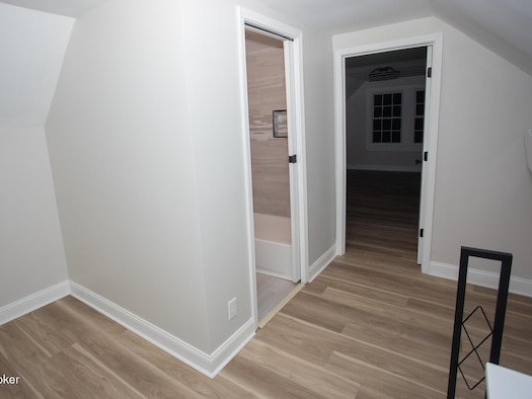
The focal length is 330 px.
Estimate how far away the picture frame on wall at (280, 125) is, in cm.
288.3
